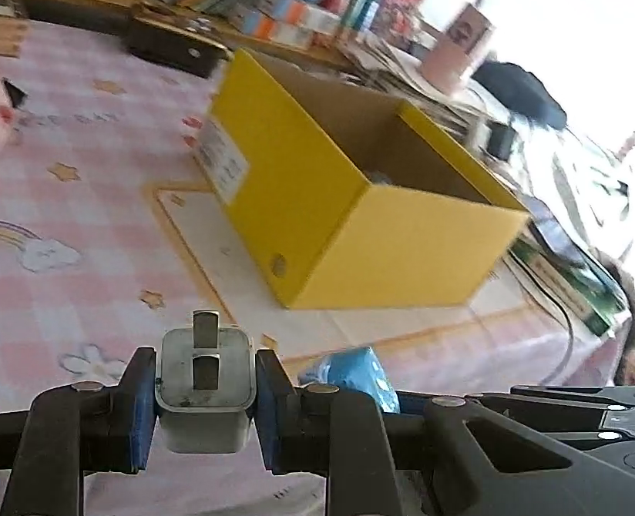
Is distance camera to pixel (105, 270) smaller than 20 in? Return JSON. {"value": true}
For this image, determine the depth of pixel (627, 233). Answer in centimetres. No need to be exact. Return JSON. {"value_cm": 241}
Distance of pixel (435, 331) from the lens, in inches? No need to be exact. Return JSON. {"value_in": 20}
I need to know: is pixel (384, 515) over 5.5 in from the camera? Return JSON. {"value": false}
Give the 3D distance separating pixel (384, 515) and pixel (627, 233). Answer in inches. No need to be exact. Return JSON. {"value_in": 109}
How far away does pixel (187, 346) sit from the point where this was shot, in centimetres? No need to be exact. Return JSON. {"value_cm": 13}
